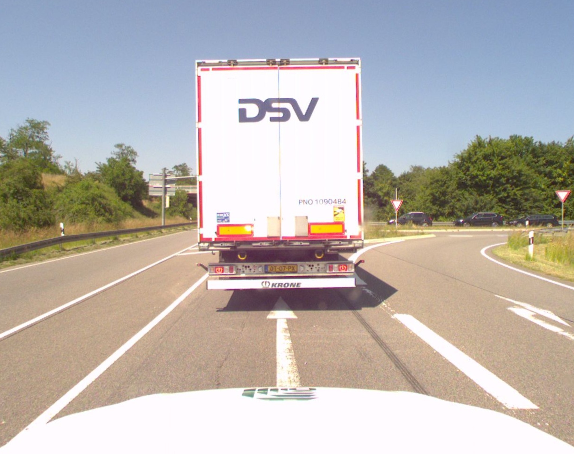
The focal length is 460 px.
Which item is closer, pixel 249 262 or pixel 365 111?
pixel 365 111

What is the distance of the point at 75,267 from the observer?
14.1 m

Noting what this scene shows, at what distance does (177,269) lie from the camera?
42.6 ft

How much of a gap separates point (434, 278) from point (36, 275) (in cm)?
1034

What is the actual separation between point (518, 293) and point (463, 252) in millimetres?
10755

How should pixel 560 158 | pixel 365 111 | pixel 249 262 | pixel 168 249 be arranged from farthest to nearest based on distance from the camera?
pixel 560 158 → pixel 168 249 → pixel 249 262 → pixel 365 111

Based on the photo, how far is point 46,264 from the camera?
1512 centimetres

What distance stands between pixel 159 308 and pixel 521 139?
56.5m

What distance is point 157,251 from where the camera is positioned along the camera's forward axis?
19607mm

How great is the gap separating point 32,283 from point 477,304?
968 cm

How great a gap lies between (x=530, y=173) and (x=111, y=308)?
172ft

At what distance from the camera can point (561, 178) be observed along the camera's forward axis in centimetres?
5100

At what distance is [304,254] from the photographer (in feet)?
31.0

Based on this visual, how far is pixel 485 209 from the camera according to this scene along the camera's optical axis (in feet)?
167

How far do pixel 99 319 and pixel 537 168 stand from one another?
57.3 metres

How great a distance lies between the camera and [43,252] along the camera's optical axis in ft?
59.7

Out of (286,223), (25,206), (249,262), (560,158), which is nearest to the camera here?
(286,223)

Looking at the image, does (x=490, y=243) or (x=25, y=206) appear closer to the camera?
(x=490, y=243)

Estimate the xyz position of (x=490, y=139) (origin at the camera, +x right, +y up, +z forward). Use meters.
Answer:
(23.42, 10.05, 53.36)

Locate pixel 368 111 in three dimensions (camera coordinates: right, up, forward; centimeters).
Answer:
(126, 178, 711)

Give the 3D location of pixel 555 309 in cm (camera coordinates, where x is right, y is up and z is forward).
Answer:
(420, -127, 734)

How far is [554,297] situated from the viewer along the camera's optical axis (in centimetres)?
864

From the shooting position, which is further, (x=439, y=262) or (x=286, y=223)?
(x=439, y=262)
